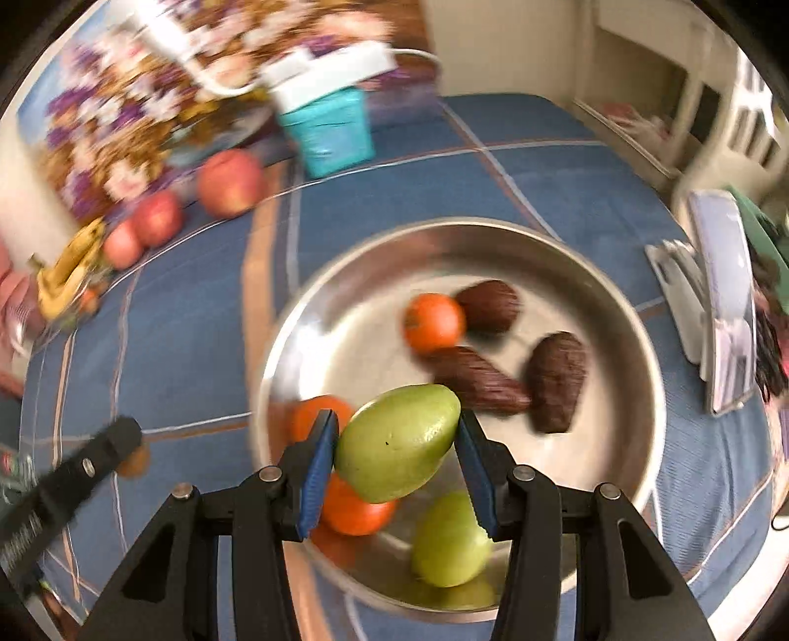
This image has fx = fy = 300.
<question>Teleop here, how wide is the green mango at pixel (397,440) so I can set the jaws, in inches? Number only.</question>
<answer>1.4</answer>
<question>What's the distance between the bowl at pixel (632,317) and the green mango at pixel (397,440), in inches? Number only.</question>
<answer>6.1</answer>
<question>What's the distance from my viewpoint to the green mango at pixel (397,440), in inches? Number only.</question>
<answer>3.8</answer>
